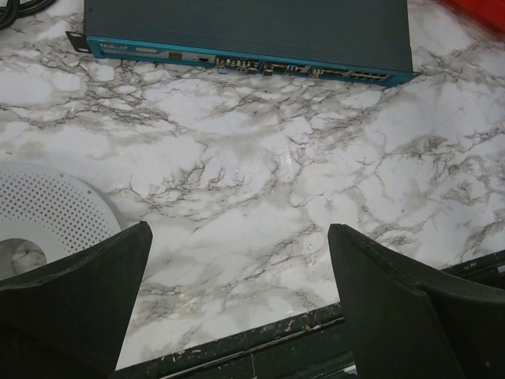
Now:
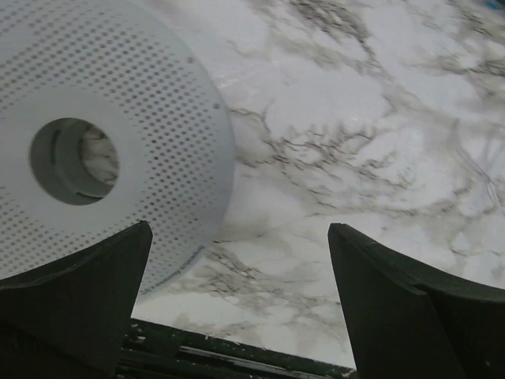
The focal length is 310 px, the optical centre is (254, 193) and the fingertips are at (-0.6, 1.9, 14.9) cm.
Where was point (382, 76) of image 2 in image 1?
[189, 132]
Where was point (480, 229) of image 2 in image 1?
[300, 185]
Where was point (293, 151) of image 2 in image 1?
[160, 198]
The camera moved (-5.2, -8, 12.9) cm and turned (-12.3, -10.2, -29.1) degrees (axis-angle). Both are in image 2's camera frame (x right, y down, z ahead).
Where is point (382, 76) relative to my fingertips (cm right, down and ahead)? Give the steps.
Match in image 1: (189, 132)
Lens distortion: small
Corrected for the turn = (189, 132) rotated by (12.3, 10.2, 29.1) degrees = (298, 50)
Parallax in x = 298 - 382 = -84 px
Pixels from centre = 298 - 254 = 44 px
Depth = (focal length * move right - pixels from centre * move ahead) / parallax = (310 * (-5.2) - 44 * 12.9) / (-84) = (-1612 - 567.6) / (-84) = -2179.6 / (-84) = 25.9 cm
Right of the camera = (x - centre x) * depth / focal length = (382 - 254) * 25.9 / 310 = 10.7 cm
Down from the camera = (y - centre y) * depth / focal length = (76 - 193) * 25.9 / 310 = -9.8 cm
Offset = (right, down, depth) - fingertips = (10.7, -9.8, 25.9) - (-0.6, 1.9, 14.9) = (11.3, -11.7, 11.0) cm
Between the fingers? no
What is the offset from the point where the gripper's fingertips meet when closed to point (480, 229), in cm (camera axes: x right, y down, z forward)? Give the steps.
Match in image 1: (300, 185)
Lens distortion: small
Corrected for the turn = (300, 185) rotated by (12.3, 10.2, 29.1) degrees = (373, 158)
Parallax in x = 373 - 480 = -107 px
Pixels from centre = 373 - 254 = 119 px
Depth = (focal length * move right - pixels from centre * move ahead) / parallax = (310 * (-5.2) - 119 * 12.9) / (-107) = (-1612 - 1535.1) / (-107) = -3147.1 / (-107) = 29.4 cm
Right of the camera ≈ 21.7 cm
Down from the camera ≈ 3.5 cm
Offset = (right, down, depth) - fingertips = (21.7, 3.5, 29.4) - (-0.6, 1.9, 14.9) = (22.3, 1.6, 14.5) cm
Between the fingers? no
